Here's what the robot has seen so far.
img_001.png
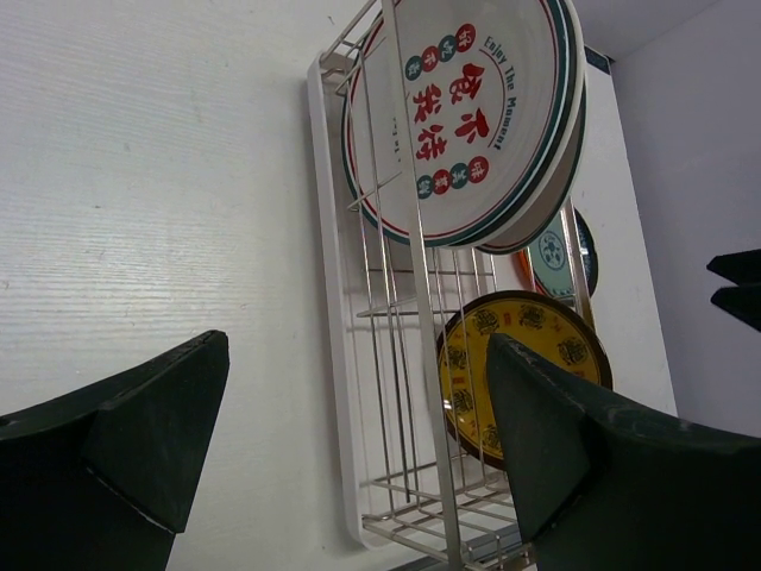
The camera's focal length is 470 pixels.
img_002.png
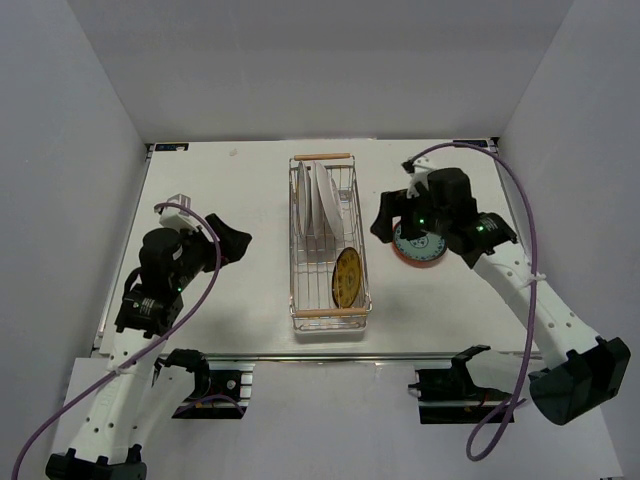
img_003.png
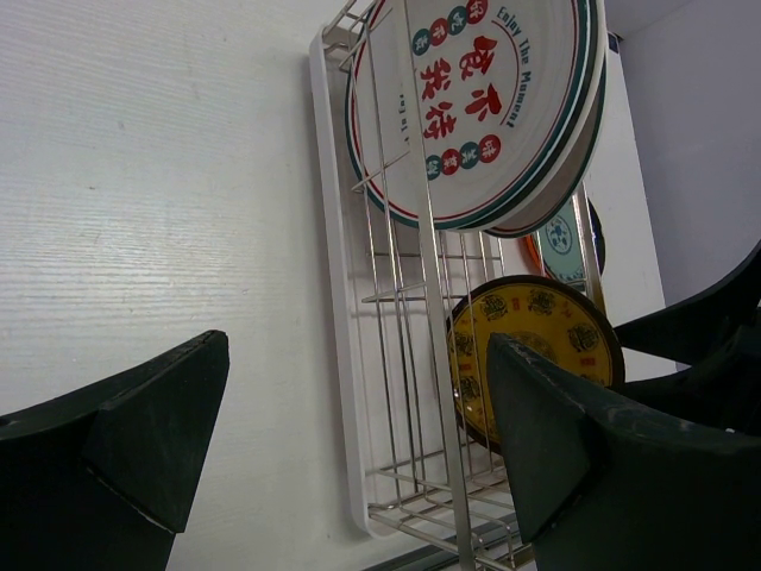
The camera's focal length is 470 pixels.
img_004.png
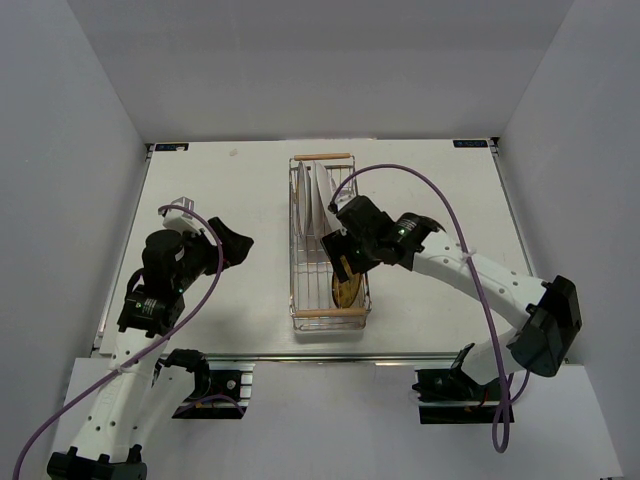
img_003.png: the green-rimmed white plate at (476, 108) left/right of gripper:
right
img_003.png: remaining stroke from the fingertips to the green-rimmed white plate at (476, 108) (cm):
21.2
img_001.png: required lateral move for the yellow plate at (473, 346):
right
